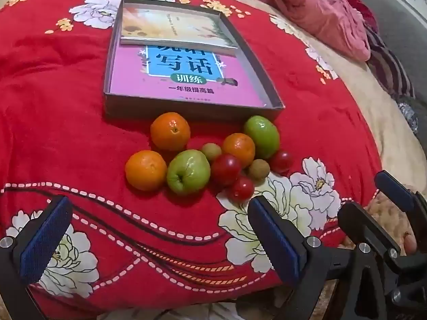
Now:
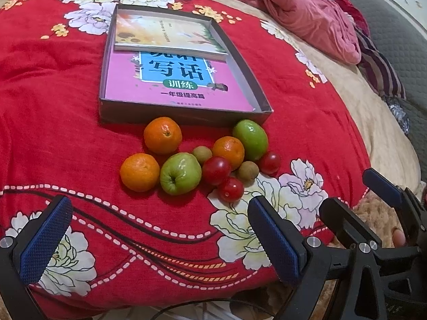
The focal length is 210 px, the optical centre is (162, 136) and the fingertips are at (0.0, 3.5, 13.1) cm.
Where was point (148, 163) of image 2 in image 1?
[155, 161]
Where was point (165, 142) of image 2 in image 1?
[173, 138]
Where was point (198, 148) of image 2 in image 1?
[207, 145]
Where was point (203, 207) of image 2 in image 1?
[212, 207]
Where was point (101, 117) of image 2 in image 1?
[107, 113]
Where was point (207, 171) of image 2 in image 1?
[216, 169]
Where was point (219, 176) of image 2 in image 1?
[228, 175]
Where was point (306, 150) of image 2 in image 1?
[318, 149]
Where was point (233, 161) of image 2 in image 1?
[244, 159]
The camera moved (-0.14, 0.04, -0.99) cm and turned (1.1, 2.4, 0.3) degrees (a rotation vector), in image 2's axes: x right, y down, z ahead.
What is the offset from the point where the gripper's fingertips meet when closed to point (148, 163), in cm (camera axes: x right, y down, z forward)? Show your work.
Match in image 1: (155, 161)
Lens distortion: small
With the camera's turn undone = (155, 161) rotated by (-1.1, -2.4, -0.3) degrees = (146, 165)
Disparity in x = 146 - 148 = -2 px, too small to triangulate
Estimated depth ≈ 20.0 cm
Right of the camera = (x - centre x) × depth / focal length = (148 - 162) × 20.0 / 210 = -1.3 cm
Down from the camera = (y - centre y) × depth / focal length = (163 - 136) × 20.0 / 210 = 2.6 cm
From the fingertips = (right, down, depth) - fingertips = (-1.3, 2.6, 20.0) - (0.0, 3.5, 13.1) = (-1.3, -0.9, 6.9) cm
If I closed now, would that point be between the fingertips? no
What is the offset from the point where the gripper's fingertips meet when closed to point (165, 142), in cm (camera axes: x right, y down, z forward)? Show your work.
Match in image 1: (173, 138)
Lens distortion: small
With the camera's turn undone = (173, 138) rotated by (-1.1, -2.4, -0.3) degrees = (164, 142)
Disparity in x = 164 - 165 = -1 px, too small to triangulate
Estimated depth ≈ 21.2 cm
Right of the camera = (x - centre x) × depth / focal length = (165 - 162) × 21.2 / 210 = 0.3 cm
Down from the camera = (y - centre y) × depth / focal length = (142 - 136) × 21.2 / 210 = 0.6 cm
From the fingertips = (right, down, depth) - fingertips = (0.3, 0.6, 21.2) - (0.0, 3.5, 13.1) = (0.3, -2.9, 8.1) cm
If I closed now, would that point be between the fingertips? no
